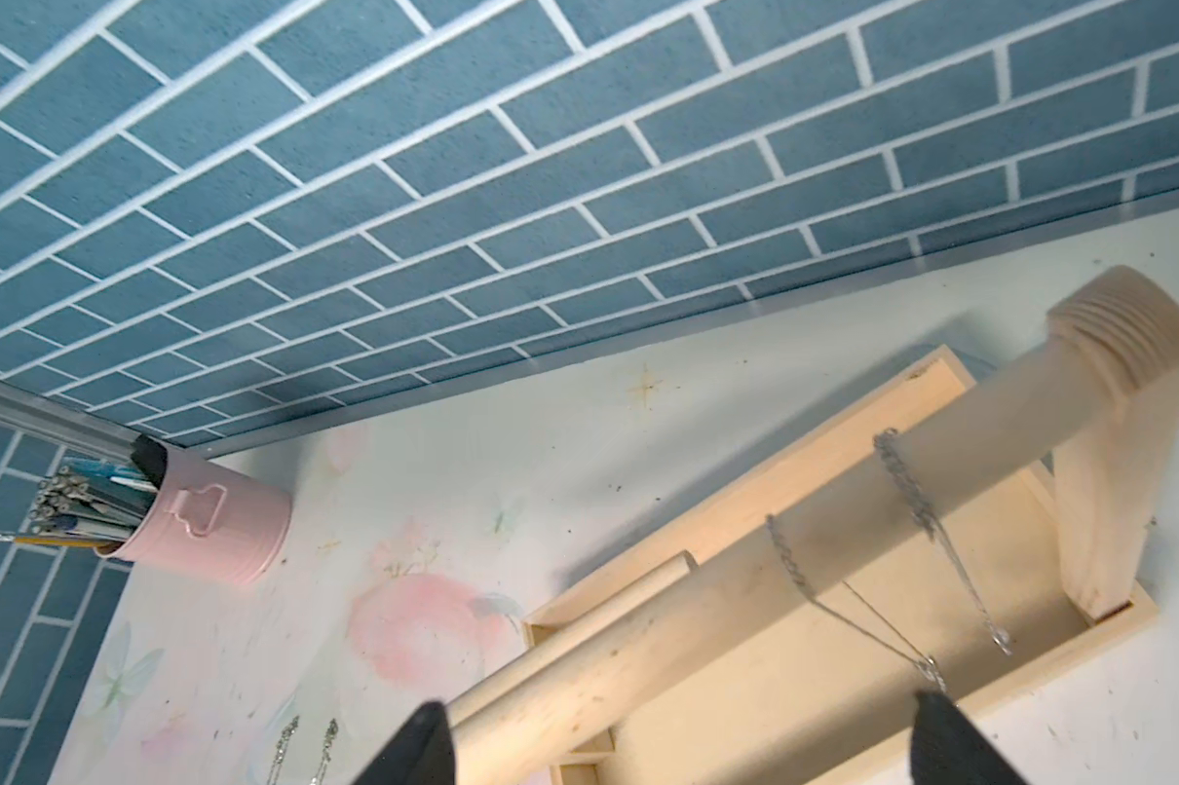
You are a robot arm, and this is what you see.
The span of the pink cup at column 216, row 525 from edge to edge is 11.1 centimetres.
